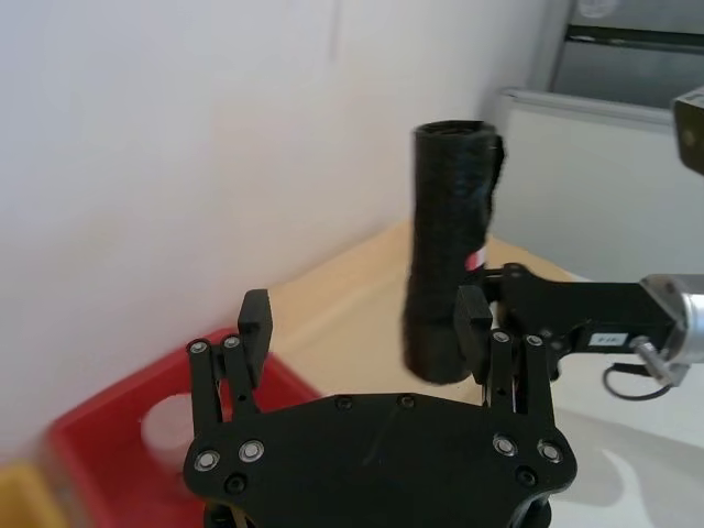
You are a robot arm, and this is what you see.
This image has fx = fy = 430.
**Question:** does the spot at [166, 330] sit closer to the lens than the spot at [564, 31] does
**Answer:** yep

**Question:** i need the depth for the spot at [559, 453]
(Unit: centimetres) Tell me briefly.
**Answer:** Looks like 10.5cm.

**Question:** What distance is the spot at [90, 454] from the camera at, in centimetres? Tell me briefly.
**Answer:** The spot at [90, 454] sits about 36.6cm away.

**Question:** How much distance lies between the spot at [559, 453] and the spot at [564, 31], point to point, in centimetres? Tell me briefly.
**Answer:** 108.4cm

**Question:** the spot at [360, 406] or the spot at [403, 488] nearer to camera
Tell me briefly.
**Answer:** The spot at [403, 488] is nearer the lens.

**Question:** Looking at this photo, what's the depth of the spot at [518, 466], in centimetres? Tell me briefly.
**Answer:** 10.1cm, roughly.

